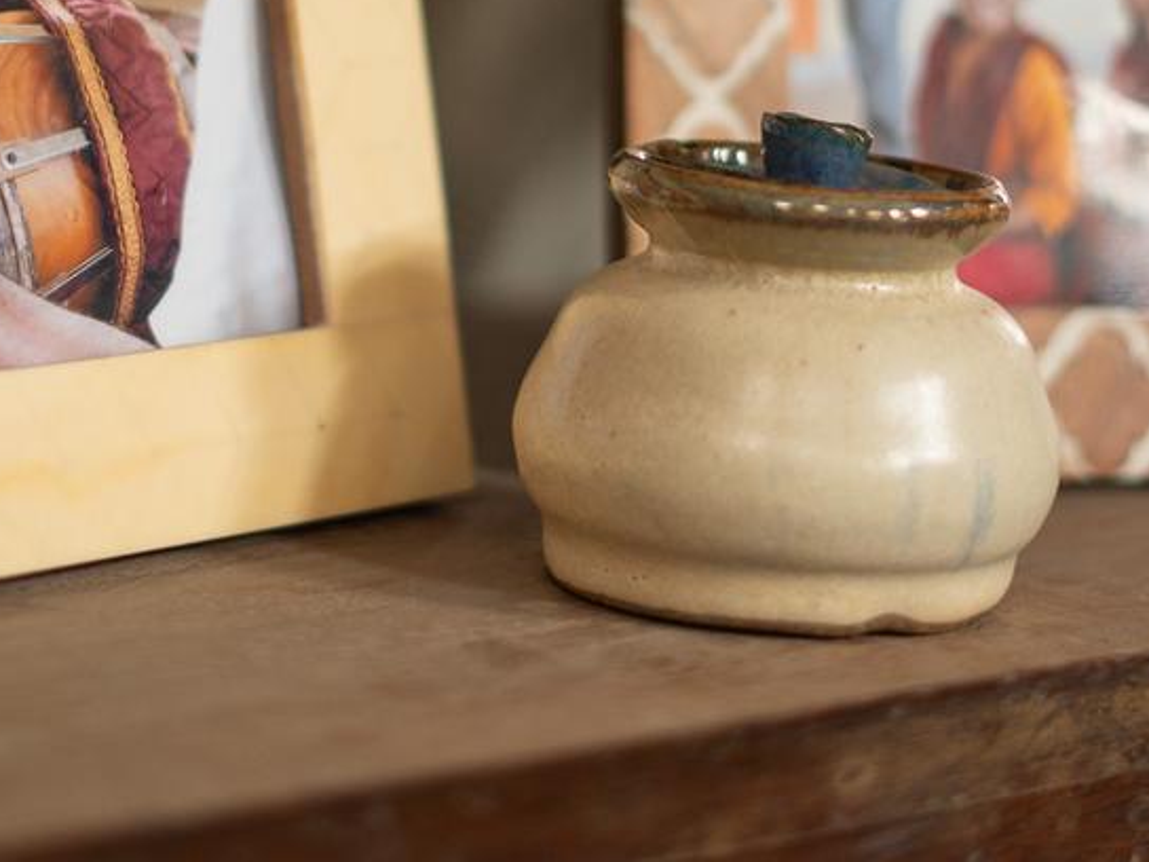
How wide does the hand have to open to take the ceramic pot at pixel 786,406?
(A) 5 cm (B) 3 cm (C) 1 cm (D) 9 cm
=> (D)
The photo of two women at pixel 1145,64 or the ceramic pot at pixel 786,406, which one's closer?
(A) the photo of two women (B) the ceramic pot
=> (B)
